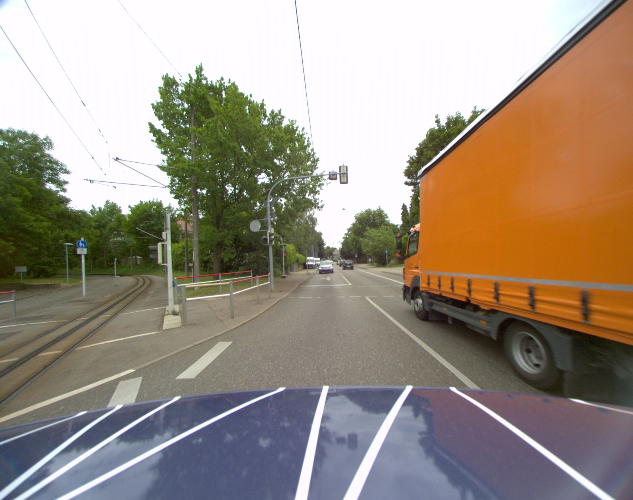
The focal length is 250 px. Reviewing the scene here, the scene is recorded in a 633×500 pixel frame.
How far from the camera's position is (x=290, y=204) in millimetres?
14548

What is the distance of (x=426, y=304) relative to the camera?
571cm

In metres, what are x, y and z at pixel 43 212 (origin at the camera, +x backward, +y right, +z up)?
(-21.37, -22.22, 2.99)

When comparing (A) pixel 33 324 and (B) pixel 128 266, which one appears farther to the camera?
(B) pixel 128 266

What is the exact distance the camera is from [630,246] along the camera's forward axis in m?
1.69

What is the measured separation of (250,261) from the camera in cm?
2462

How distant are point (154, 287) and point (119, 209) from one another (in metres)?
56.5

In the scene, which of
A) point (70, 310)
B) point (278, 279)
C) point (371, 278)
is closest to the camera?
point (70, 310)

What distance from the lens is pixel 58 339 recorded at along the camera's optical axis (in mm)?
6259

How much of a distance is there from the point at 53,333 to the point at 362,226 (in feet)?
241

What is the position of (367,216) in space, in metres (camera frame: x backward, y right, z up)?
(-76.33, 15.91, 10.27)

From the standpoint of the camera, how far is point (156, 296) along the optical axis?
14.1 m

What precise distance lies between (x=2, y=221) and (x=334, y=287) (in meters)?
22.5

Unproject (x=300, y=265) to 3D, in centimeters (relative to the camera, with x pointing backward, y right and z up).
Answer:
(-4686, -286, -304)

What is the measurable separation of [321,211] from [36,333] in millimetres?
13809

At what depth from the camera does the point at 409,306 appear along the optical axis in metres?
8.09

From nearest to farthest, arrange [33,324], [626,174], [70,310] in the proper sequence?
[626,174], [33,324], [70,310]

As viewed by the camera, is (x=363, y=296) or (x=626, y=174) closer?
(x=626, y=174)

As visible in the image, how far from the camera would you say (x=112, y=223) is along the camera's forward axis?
5911 cm

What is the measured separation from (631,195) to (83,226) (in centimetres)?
3480

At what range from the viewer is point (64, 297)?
53.1 feet

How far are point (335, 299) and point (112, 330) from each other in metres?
7.32

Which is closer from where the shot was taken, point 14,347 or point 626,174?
point 626,174
